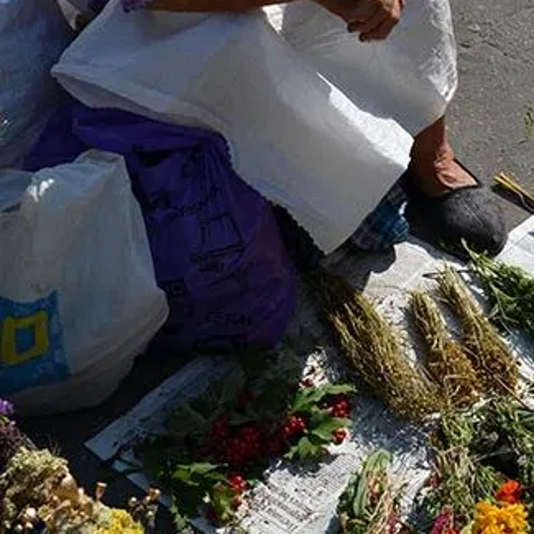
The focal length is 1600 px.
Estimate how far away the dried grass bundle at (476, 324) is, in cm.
270.5
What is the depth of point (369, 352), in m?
2.662
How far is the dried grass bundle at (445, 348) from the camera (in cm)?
267.4
